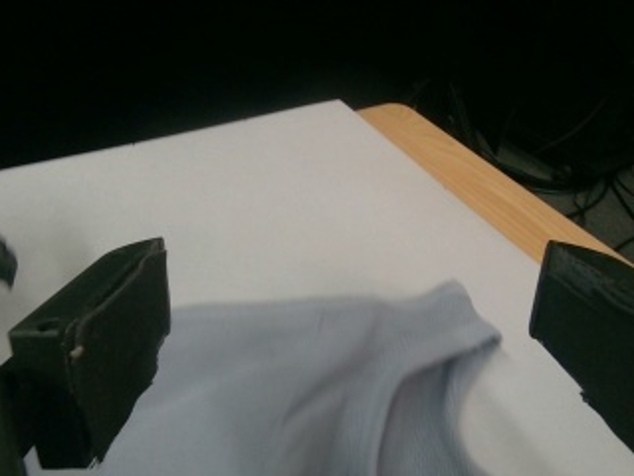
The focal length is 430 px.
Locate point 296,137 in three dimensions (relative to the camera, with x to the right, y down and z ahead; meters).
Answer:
(-0.023, -0.109, 0.470)

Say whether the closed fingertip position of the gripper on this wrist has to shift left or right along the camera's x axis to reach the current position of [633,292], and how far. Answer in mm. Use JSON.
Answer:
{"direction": "right", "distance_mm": 45}

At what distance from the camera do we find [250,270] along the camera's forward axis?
325mm

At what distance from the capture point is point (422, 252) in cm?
34.9

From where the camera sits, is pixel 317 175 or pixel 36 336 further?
pixel 317 175

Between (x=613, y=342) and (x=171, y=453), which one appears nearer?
(x=613, y=342)

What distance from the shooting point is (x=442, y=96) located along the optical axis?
1428 millimetres

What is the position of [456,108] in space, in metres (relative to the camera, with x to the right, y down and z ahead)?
(0.471, -0.438, 1.461)

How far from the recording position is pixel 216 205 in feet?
1.25

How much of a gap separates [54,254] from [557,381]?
0.36 m

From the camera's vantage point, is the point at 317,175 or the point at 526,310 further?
the point at 317,175

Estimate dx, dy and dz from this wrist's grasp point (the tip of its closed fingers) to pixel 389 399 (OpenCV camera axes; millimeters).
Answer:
(31, 77, 111)

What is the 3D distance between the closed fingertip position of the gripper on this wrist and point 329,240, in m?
0.24

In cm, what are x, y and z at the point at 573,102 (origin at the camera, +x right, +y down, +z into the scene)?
(82.7, -43.9, 140.1)

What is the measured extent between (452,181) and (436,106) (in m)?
1.08

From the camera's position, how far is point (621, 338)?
2.82 inches

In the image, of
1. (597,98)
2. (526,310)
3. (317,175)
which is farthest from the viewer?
(597,98)

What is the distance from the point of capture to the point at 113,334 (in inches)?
2.71

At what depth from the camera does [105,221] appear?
35.6cm

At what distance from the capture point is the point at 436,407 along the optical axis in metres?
0.24

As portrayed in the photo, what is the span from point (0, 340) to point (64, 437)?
268 mm

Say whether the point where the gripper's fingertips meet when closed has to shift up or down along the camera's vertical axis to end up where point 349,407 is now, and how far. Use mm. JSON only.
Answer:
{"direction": "down", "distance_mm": 80}

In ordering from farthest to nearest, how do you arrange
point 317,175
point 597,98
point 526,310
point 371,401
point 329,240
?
1. point 597,98
2. point 317,175
3. point 329,240
4. point 526,310
5. point 371,401

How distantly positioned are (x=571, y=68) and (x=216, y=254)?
1.45 metres

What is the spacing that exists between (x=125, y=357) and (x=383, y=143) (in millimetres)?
430

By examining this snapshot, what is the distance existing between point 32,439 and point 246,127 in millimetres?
447

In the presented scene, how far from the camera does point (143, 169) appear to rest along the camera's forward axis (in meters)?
0.41
